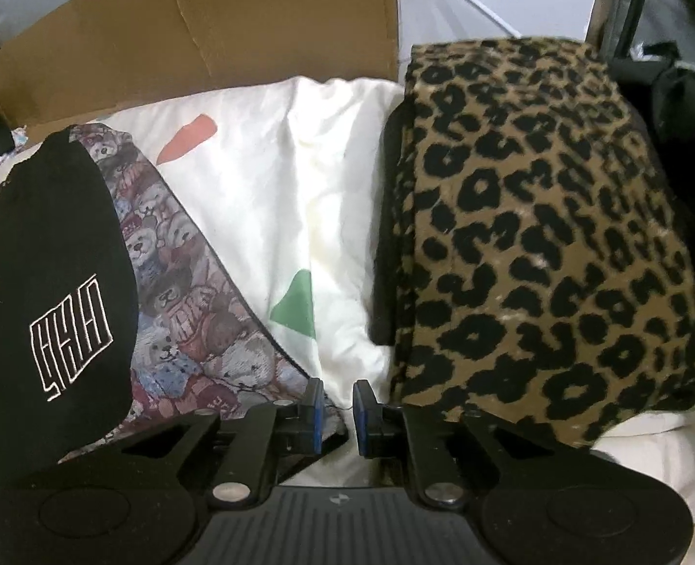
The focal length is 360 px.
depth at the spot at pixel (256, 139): 0.33 m
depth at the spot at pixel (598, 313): 0.16 m
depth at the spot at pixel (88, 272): 0.25 m
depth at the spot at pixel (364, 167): 0.28 m
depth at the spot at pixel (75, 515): 0.04 m
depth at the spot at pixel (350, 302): 0.23 m
